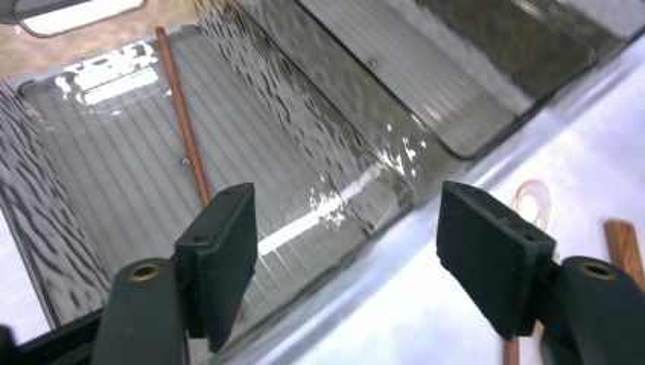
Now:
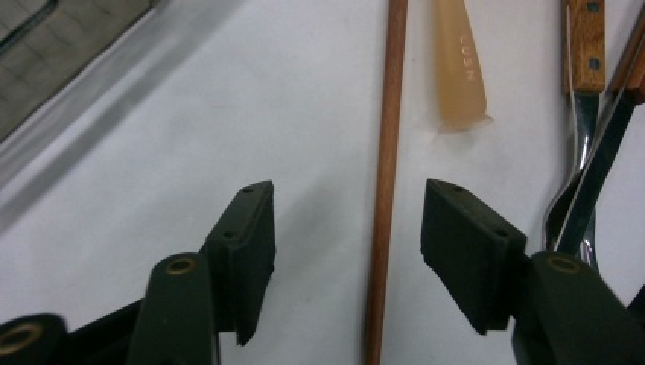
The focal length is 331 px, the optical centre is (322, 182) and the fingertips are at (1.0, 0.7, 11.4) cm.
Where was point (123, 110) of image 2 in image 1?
[337, 320]
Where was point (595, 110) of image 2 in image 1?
out of view
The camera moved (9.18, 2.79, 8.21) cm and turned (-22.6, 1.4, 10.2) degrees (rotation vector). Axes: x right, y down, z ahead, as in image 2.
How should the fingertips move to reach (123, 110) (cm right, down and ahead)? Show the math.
Same point in image 1: (337, 320)
Lens distortion: small
With the camera's turn undone = (337, 320) rotated by (22.6, -1.4, -10.2) degrees = (339, 179)
Disparity in x = 339 − 123 = 216 px
Pixels from centre = 339 − 322 = 17 px
Depth = (focal length × move right − pixels from centre × move ahead) ÷ disparity = (331 × 9.18 − 17 × 8.21) ÷ 216 = (3038.58 − 139.57) ÷ 216 = 2899.01 ÷ 216 = 13.4 cm
Right of the camera = (x − centre x) × depth ÷ focal length = (123 − 322) × 13.4 ÷ 331 = -8.1 cm
Down from the camera = (y − centre y) × depth ÷ focal length = (110 − 182) × 13.4 ÷ 331 = -2.9 cm
From the fingertips = (right, down, depth) − fingertips = (-8.1, -2.9, 13.4) − (1.0, 0.7, 11.4) = (-9.1, -3.6, 2.0) cm
Between the fingers? no
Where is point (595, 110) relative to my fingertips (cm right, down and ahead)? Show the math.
Same point in image 1: out of view, so can't triangulate
Depth by eye ≈ 14.4 cm
Right of the camera = (x − centre x) × depth ÷ focal length = (595 − 322) × 14.4 ÷ 331 = 11.9 cm
Down from the camera = (y − centre y) × depth ÷ focal length = (110 − 182) × 14.4 ÷ 331 = -3.1 cm
From the fingertips = (right, down, depth) − fingertips = (11.9, -3.1, 14.4) − (1.0, 0.7, 11.4) = (10.9, -3.8, 3.0) cm
Between the fingers? no
